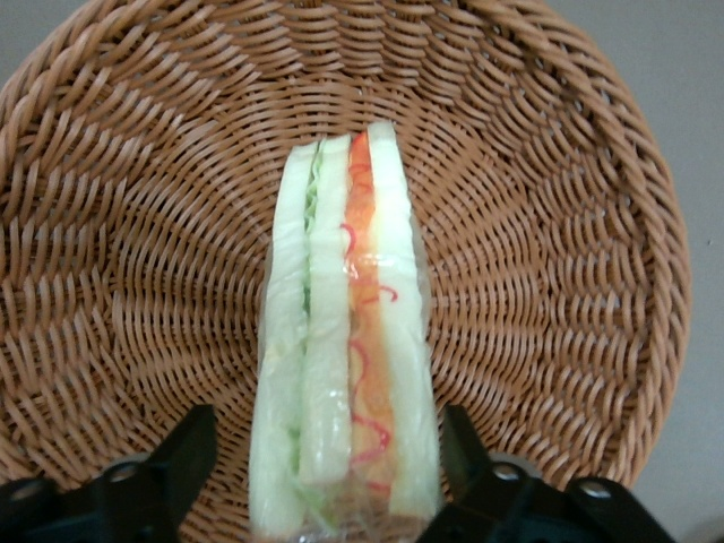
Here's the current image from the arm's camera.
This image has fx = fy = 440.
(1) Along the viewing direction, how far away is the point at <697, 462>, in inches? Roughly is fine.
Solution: I'd estimate 10 in.
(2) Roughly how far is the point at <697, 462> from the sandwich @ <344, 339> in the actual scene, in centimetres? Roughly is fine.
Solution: ~25 cm
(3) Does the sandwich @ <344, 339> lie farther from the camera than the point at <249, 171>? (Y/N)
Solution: N.
